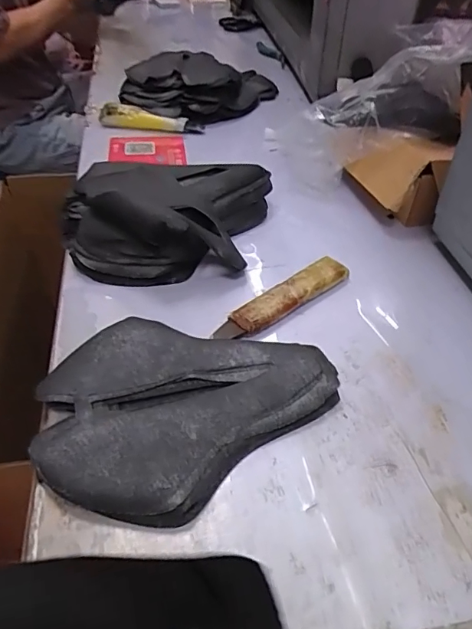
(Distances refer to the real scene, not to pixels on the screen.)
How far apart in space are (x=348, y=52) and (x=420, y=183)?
360mm

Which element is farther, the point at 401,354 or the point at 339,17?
the point at 339,17

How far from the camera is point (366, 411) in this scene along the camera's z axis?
431 millimetres

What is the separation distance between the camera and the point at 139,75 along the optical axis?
3.077 feet

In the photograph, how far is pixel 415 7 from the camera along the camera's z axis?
0.782 meters

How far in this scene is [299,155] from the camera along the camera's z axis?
2.591ft

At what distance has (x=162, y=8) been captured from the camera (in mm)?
1417

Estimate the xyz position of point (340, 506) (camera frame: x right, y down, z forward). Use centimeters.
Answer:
(8.2, 14.9, 36.4)

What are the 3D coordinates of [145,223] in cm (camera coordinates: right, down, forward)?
(-10.0, -10.1, 53.9)

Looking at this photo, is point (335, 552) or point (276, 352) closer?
point (335, 552)

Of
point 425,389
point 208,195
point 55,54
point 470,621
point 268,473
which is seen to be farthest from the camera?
point 55,54

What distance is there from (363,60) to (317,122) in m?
0.285

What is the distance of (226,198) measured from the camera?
2.003 feet

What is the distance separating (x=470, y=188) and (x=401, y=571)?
0.409 meters

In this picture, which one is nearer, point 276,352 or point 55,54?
point 276,352

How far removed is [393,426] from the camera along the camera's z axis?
0.418 m

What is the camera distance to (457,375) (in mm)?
463

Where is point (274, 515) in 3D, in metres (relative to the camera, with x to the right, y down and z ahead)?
(0.030, 0.154, 0.362)

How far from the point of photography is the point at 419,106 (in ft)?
2.106

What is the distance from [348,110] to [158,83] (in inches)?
14.46

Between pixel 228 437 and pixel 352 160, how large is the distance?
467mm

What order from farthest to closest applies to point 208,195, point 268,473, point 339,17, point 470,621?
point 339,17, point 208,195, point 268,473, point 470,621

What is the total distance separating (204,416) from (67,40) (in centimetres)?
180.2
